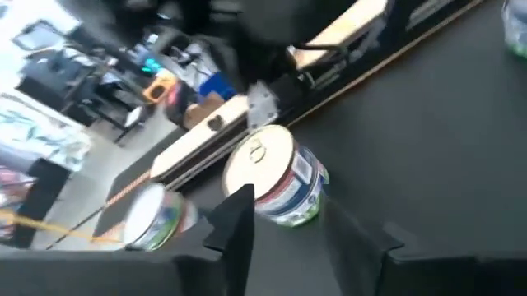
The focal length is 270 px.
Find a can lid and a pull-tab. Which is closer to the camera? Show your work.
Can lid: pixel (143, 210), depth: about 36.2 cm
Pull-tab: pixel (257, 153), depth: about 27.0 cm
Comparison: 27.0 < 36.2
Closer: pull-tab
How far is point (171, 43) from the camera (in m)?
0.691
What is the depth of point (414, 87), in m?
0.278
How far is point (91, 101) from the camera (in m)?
3.632
